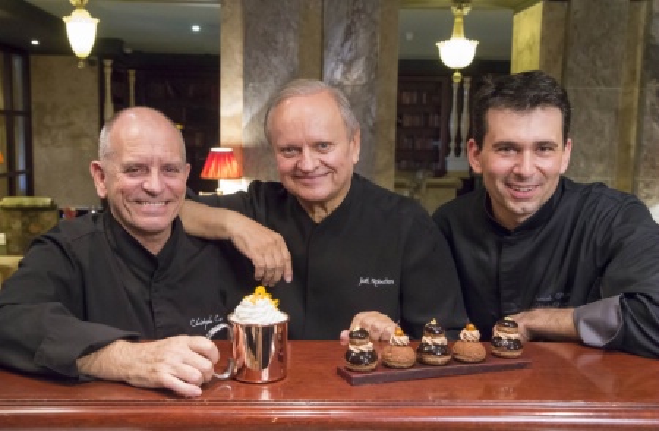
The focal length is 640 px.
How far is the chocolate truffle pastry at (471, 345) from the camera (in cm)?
118.8
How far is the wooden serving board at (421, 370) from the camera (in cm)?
114.1
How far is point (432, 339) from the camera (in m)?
1.163
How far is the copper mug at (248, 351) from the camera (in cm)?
110.3
